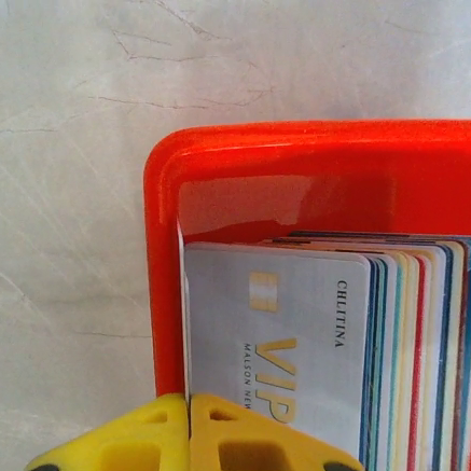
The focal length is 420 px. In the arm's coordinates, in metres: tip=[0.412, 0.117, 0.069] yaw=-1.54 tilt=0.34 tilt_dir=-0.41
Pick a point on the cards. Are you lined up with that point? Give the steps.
Cards: at (274, 323)
Spot straight below the gripper: (179, 385)
Error right in the image ≈ 0.022 m
Error up in the image ≈ 0.017 m
Image right, in the arm's axes = (cos(yaw), sin(yaw)) = (cos(-1.54), sin(-1.54)) = (0.031, -1.000)
Image up, in the arm's axes = (-sin(yaw), cos(yaw)) = (1.000, 0.031)
Move = error right × image right + error up × image up = 0.022 × (0.031, -1.000) + 0.017 × (1.000, 0.031) = (0.018, -0.021) m
New position = tip + move = (0.412, 0.117) + (0.018, -0.021) = (0.430, 0.096) m
Distance to move = √(0.018² + (-0.021)²) = 0.028 m
Lined up (within 0.02 m)? 0.028 ≥ 0.02, so no
